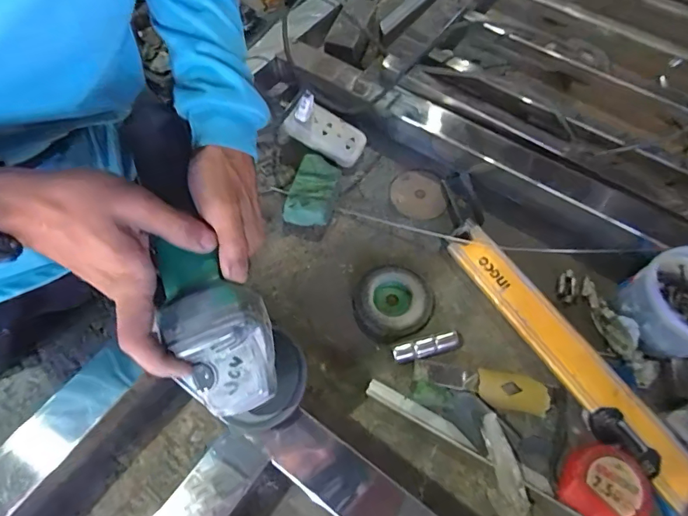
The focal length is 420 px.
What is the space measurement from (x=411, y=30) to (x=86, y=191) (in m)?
0.601

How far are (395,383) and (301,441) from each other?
0.137 m

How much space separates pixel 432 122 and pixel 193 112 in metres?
0.371

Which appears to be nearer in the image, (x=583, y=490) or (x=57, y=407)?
(x=583, y=490)

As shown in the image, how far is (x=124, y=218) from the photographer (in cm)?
27.9

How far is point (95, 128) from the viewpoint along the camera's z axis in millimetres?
402

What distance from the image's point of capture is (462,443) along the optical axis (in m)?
0.438

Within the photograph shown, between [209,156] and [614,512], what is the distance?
47.7 cm

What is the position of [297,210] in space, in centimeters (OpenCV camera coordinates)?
(-5.9, -6.3, 55.6)

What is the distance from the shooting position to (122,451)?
443 mm

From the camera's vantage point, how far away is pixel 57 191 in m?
0.263

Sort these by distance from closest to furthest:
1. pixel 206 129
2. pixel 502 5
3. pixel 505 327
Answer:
1. pixel 206 129
2. pixel 505 327
3. pixel 502 5

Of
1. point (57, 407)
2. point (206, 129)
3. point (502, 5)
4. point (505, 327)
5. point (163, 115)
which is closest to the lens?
point (206, 129)

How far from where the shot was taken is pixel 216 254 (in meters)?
0.322

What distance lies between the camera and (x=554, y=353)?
0.461 m

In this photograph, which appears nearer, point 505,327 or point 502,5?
point 505,327

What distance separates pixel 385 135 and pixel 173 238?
43.2 cm

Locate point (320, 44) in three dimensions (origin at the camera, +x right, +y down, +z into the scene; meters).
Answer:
(-0.037, -0.349, 0.689)

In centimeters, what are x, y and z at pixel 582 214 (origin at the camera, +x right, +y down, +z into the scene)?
(32.1, -5.9, 54.4)

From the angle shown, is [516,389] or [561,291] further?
[561,291]

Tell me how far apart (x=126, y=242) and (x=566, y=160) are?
21.77 inches

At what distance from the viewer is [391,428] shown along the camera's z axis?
0.455 meters

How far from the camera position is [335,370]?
0.489m
